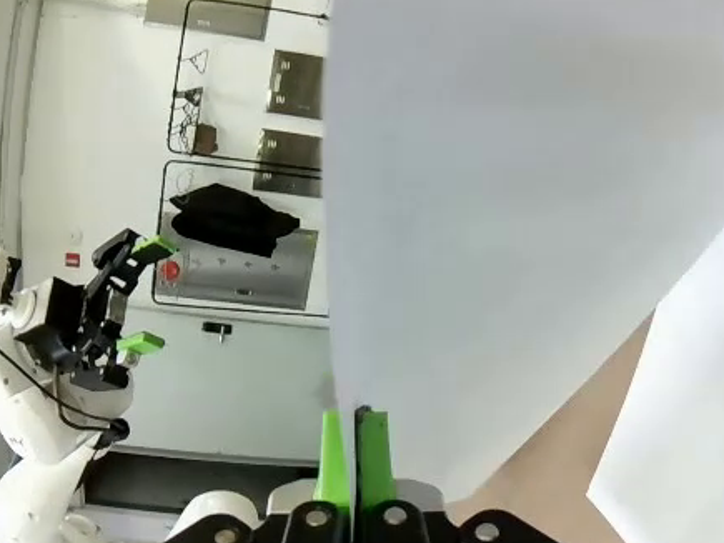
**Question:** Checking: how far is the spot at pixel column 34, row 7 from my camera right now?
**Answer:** 340.7cm.

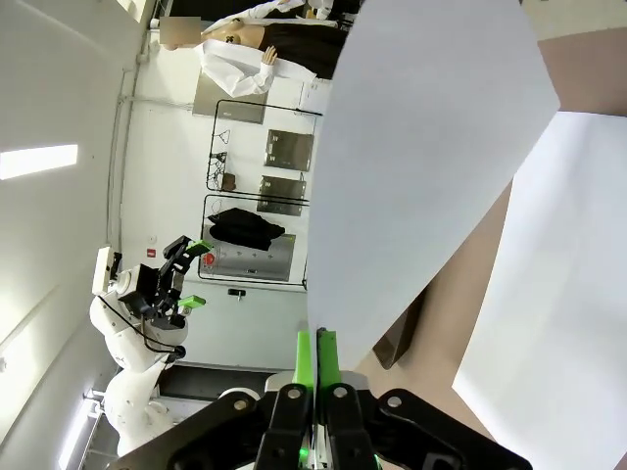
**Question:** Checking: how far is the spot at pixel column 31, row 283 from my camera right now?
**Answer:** 218.7cm.

